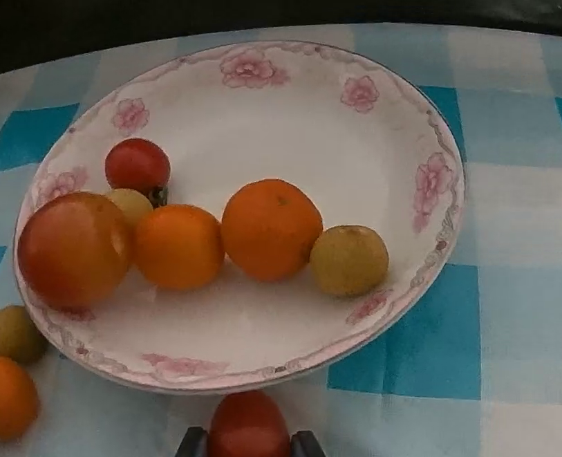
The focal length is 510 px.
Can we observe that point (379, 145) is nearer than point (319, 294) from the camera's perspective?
No

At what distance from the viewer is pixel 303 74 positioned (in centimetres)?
24.6

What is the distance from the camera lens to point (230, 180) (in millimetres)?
228

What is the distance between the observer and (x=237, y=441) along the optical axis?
4.90 inches

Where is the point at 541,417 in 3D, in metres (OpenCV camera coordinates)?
(0.092, 0.061, 0.153)

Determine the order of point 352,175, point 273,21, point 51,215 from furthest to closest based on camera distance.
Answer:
point 273,21, point 352,175, point 51,215

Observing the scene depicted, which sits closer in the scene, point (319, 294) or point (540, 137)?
point (319, 294)

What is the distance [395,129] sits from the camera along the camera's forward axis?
218mm

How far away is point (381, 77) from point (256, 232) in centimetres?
10.0

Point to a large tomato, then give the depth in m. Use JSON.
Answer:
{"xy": [74, 249], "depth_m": 0.159}

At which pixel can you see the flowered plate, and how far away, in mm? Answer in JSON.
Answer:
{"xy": [245, 376], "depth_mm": 136}

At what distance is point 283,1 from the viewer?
11.39 inches

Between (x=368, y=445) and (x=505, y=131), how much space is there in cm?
16.6

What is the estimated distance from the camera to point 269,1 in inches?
11.42

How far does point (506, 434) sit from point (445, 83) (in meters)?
0.183

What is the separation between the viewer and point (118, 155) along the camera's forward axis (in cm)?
21.6

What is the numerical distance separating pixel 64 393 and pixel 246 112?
0.154 metres

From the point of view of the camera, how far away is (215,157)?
237 mm

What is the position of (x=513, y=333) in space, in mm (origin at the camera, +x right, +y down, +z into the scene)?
(87, 36, 174)
